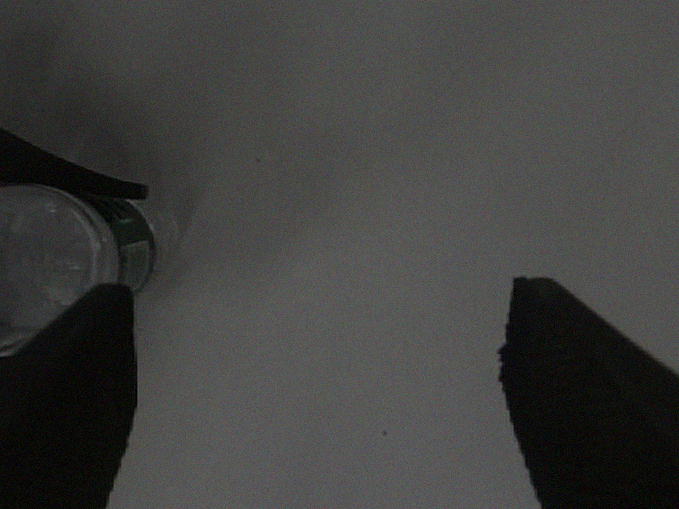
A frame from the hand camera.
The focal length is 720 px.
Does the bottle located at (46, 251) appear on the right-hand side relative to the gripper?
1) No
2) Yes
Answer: 1)
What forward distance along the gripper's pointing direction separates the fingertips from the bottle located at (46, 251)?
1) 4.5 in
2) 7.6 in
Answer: 1)
